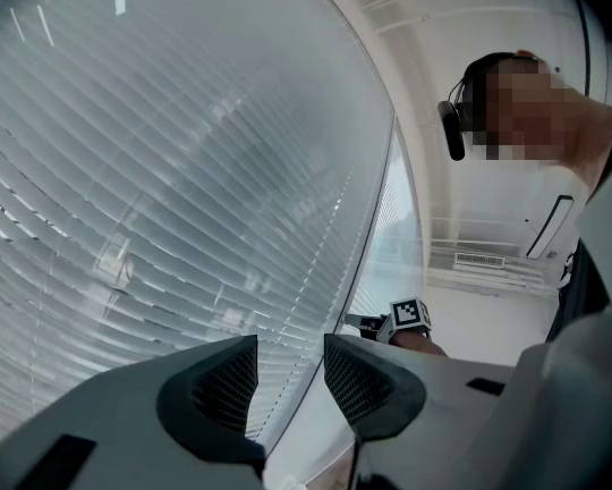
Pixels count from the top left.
- How far is the spot at (x=164, y=293) to the spot at (x=257, y=146) (m)? Digits only.
= 0.217
- In this picture, how far from the camera is the spot at (x=342, y=107) (m)? Digits only.
= 0.377
- closest to cam between the spot at (x=193, y=124) and the spot at (x=257, y=146)?
= spot at (x=193, y=124)
